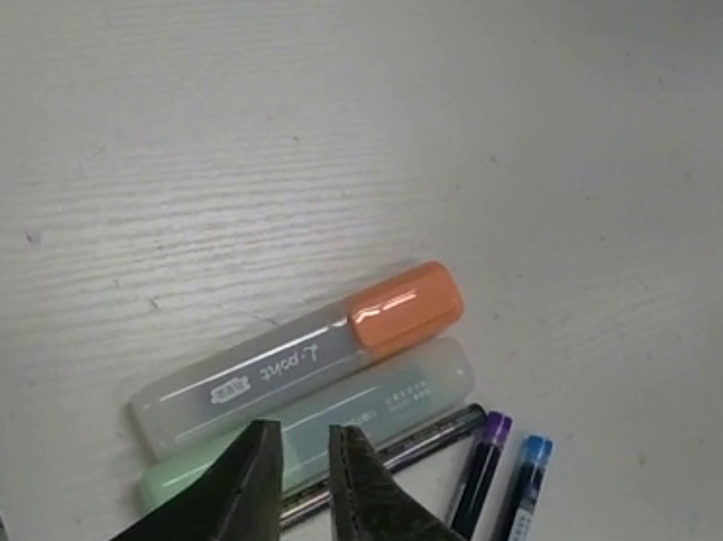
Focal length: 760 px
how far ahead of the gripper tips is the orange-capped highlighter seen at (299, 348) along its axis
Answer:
Around 7.5 cm forward.
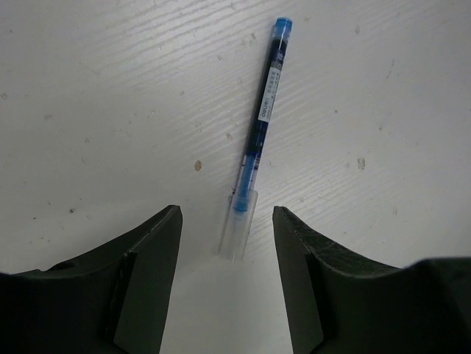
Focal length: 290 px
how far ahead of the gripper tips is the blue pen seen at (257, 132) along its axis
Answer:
Around 4.1 cm forward.
